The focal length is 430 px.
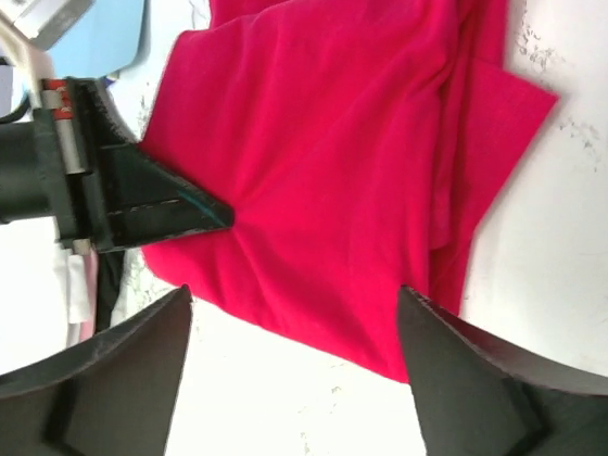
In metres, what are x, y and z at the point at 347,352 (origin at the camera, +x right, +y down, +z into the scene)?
(0.026, 0.075, 0.252)

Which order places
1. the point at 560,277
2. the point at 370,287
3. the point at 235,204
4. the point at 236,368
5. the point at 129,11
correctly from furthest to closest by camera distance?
1. the point at 129,11
2. the point at 236,368
3. the point at 235,204
4. the point at 370,287
5. the point at 560,277

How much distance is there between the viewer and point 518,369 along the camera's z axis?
79mm

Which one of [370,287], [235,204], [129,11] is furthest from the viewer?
[129,11]

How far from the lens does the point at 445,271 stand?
0.752 ft

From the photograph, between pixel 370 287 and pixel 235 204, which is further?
pixel 235 204

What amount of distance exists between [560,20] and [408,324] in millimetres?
176

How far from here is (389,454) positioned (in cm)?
25.5

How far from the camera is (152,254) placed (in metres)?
0.302

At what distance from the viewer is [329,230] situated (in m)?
0.256

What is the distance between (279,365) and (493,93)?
226 mm

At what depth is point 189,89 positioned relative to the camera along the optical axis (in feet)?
0.941

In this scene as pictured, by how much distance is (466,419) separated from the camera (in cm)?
8.8

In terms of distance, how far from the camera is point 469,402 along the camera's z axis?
0.087 m

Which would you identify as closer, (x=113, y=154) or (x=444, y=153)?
(x=444, y=153)

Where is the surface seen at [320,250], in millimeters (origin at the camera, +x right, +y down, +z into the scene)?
(10, 14, 261)

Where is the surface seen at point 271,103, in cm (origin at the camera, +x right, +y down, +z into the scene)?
(-2.0, -7.7, 26.5)

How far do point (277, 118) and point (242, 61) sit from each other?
0.048 meters

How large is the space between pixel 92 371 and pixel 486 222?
0.203m

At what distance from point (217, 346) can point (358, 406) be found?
139 millimetres

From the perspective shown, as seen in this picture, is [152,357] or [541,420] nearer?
[541,420]

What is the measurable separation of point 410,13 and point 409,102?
1.80 inches

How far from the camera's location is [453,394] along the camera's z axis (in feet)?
0.315
